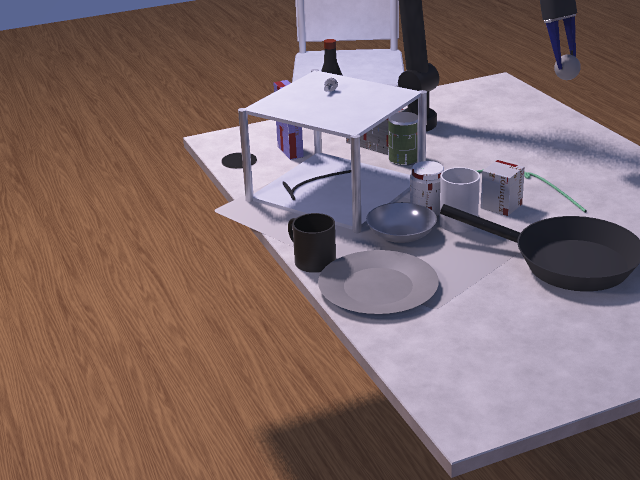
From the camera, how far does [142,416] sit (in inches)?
113.82

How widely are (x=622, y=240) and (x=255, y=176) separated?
854 millimetres

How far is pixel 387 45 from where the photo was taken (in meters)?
5.645

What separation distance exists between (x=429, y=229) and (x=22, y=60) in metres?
4.199

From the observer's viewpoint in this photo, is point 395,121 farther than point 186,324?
No

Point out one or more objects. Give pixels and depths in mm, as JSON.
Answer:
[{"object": "pan", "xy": [569, 249], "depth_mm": 2016}, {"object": "plate", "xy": [378, 281], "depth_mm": 1937}]

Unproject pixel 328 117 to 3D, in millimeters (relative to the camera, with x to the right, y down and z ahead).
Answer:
(18, -256, 2103)

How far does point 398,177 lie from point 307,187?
0.212 metres

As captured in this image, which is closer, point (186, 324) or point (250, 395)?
point (250, 395)

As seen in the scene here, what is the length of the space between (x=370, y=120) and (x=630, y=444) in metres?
1.252

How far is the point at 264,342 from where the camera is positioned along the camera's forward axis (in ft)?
10.458

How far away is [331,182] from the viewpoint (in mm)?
2309

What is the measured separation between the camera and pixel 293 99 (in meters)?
2.199

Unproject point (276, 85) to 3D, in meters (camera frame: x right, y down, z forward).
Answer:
(-0.104, -0.370, 2.414)

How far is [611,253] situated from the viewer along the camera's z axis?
199.6cm

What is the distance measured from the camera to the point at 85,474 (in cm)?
268.9

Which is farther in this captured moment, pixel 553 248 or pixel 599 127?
pixel 599 127

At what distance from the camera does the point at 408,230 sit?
6.916 feet
